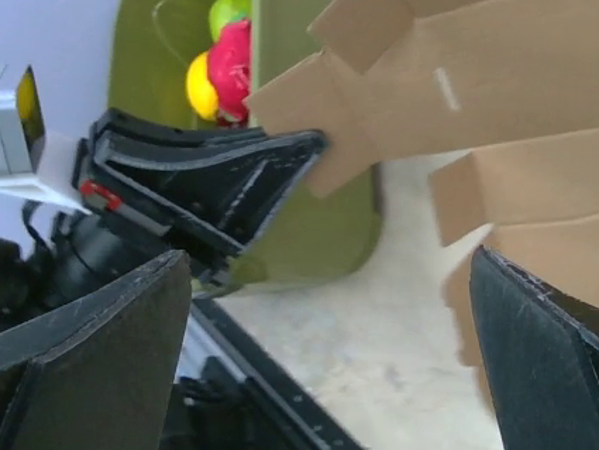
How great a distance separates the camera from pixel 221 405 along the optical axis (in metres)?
0.59

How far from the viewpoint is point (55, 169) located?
0.27 meters

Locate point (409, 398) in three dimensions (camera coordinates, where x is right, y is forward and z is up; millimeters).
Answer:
(92, 464, -144)

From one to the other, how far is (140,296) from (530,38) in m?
0.21

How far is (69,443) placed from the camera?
8.6 cm

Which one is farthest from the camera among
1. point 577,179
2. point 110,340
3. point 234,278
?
point 234,278

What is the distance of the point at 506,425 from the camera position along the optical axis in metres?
0.12

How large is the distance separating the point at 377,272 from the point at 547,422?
1.364ft

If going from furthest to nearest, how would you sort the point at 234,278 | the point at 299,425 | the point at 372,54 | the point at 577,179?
the point at 299,425
the point at 234,278
the point at 577,179
the point at 372,54

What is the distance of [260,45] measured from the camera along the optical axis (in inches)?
16.19

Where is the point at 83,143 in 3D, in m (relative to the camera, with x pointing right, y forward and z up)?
(-0.115, 0.301, 0.044)

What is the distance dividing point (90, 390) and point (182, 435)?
0.46 meters

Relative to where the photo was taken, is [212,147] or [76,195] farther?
[212,147]

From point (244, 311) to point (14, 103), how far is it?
0.44 meters

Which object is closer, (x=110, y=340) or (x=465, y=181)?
(x=110, y=340)

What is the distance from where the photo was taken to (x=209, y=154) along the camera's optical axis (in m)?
0.30

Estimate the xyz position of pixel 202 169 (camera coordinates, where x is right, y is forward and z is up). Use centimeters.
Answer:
(-5.1, 29.7, 2.9)

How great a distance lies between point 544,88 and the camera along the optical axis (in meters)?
0.26

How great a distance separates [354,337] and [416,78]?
300mm

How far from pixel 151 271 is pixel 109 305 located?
23mm

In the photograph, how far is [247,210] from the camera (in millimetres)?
319

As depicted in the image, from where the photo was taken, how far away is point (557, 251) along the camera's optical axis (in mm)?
305

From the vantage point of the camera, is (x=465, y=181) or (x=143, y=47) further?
(x=143, y=47)
